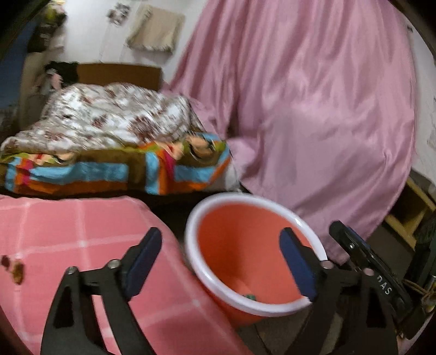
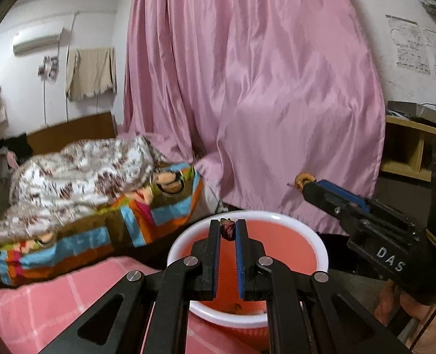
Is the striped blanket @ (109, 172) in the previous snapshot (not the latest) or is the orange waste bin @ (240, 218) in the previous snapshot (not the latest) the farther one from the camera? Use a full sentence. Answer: Measured from the camera, the farther of the striped blanket @ (109, 172) in the previous snapshot (not the latest) and the orange waste bin @ (240, 218) in the previous snapshot (not the latest) is the striped blanket.
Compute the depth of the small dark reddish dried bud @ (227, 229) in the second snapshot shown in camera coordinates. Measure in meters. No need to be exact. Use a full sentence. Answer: The z-distance from the camera to the small dark reddish dried bud @ (227, 229) in the second snapshot shown is 0.12 metres.
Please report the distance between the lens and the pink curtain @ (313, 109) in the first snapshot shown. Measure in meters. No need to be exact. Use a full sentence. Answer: The pink curtain @ (313, 109) in the first snapshot shown lies at roughly 0.45 metres from the camera.
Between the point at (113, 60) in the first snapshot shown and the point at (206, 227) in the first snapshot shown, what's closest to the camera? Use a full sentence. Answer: Between the point at (113, 60) in the first snapshot shown and the point at (206, 227) in the first snapshot shown, the lens is nearest to the point at (206, 227) in the first snapshot shown.
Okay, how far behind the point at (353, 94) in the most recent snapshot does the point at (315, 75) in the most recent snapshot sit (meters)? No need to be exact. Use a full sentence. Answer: The additional distance from the camera to the point at (315, 75) in the most recent snapshot, beyond the point at (353, 94) in the most recent snapshot, is 0.08 metres.
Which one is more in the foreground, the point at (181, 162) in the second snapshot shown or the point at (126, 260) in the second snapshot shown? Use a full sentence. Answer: Of the point at (181, 162) in the second snapshot shown and the point at (126, 260) in the second snapshot shown, the lower depth value goes to the point at (126, 260) in the second snapshot shown.
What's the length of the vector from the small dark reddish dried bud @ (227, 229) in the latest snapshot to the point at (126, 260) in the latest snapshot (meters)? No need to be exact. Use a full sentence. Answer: The direct distance between the small dark reddish dried bud @ (227, 229) in the latest snapshot and the point at (126, 260) in the latest snapshot works out to 0.32 metres.
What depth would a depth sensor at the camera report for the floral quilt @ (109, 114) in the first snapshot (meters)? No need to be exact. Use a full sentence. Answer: The camera is separated from the floral quilt @ (109, 114) in the first snapshot by 0.66 metres.
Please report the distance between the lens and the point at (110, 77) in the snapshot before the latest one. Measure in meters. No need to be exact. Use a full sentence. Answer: The camera depth at the point at (110, 77) in the snapshot before the latest one is 1.54 metres.
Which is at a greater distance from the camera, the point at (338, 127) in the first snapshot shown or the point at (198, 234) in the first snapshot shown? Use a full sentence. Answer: Of the point at (338, 127) in the first snapshot shown and the point at (198, 234) in the first snapshot shown, the one with the larger depth is the point at (338, 127) in the first snapshot shown.
